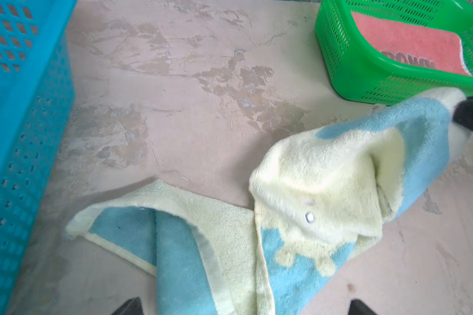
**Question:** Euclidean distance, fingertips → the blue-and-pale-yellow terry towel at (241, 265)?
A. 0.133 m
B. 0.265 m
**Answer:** A.

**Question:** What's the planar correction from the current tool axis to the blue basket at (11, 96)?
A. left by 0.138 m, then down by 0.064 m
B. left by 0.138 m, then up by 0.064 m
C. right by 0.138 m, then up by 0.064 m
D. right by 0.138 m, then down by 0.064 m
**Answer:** B.

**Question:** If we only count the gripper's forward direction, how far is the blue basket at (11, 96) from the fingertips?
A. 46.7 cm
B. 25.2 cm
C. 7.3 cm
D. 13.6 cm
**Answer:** C.

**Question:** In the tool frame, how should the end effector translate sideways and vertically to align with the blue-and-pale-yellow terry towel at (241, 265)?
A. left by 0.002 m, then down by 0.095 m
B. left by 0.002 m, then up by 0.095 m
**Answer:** A.

